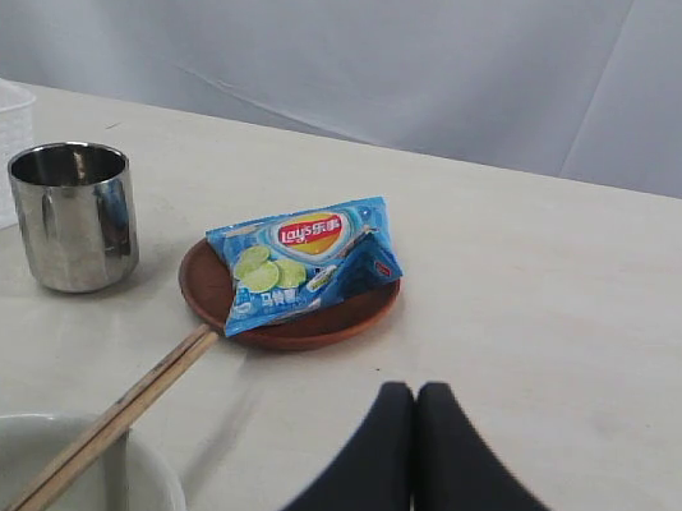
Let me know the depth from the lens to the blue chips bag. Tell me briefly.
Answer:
That's 39.6 centimetres.
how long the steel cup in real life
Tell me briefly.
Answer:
Around 9.9 centimetres, longest side.
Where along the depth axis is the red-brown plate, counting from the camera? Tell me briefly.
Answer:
Close to 40.9 centimetres.
